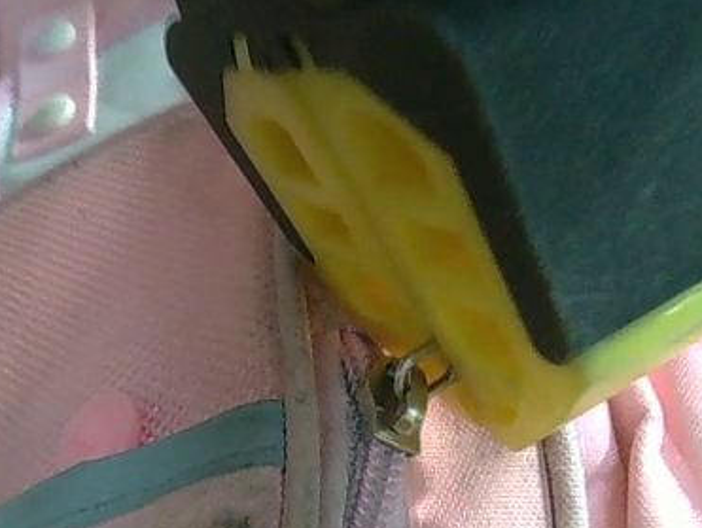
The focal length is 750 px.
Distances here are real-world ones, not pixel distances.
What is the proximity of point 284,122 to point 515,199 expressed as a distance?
3.1 cm

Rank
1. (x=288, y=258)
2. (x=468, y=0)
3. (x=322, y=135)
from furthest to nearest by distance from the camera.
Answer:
(x=288, y=258) → (x=322, y=135) → (x=468, y=0)

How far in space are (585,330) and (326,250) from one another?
0.132 ft

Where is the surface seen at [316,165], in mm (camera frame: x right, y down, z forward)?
(-4, -11, 85)

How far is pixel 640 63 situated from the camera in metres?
0.065

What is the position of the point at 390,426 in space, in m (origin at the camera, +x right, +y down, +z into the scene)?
(0.005, 0.022, 0.102)

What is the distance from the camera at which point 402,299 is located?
0.314ft

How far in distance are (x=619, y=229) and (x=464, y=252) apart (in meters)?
0.014

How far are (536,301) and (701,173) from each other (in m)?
0.020

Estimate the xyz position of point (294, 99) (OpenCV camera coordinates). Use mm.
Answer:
(-6, -17, 79)

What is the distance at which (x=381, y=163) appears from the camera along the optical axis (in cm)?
7.5

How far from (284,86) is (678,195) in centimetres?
3.9

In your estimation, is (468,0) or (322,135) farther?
(322,135)

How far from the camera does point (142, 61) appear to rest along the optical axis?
0.194 metres

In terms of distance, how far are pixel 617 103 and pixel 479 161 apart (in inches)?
0.49

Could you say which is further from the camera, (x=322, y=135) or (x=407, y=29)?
(x=322, y=135)

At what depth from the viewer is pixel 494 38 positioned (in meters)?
0.056

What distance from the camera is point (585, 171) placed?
0.215 ft

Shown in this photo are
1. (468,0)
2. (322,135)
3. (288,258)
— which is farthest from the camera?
(288,258)

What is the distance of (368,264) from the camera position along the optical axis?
0.317 feet

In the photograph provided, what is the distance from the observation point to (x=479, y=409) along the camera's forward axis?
3.93 inches

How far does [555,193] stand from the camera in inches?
2.53
